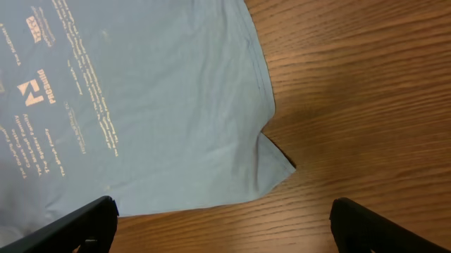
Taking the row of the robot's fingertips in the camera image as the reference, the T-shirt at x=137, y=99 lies above it.
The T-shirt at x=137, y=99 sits 28 cm from the gripper's fingertips.
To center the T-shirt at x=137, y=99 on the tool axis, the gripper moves 13 cm to the left and 3 cm down.
